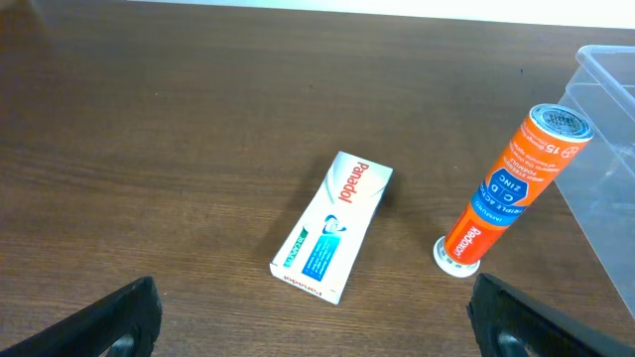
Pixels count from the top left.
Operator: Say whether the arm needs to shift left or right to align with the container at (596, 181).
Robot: right
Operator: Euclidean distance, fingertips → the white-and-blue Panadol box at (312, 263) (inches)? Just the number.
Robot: 4.8
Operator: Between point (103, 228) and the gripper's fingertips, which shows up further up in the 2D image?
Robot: point (103, 228)
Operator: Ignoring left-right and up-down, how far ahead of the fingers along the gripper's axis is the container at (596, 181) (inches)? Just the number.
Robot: 6.4
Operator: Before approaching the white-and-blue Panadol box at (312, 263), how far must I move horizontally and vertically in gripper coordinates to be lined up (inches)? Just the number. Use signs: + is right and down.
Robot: -0.1, 2.9
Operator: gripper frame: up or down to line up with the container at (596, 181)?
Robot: down
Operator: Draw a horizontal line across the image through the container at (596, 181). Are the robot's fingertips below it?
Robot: yes
